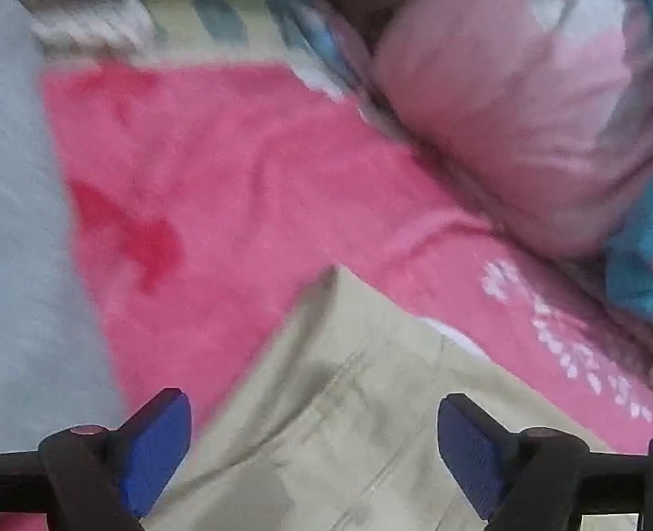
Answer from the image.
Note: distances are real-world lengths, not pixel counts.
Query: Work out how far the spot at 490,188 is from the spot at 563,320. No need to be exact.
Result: About 5 inches.
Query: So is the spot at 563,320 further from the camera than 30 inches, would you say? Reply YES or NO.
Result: NO.
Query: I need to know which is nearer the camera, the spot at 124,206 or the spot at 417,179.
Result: The spot at 124,206.
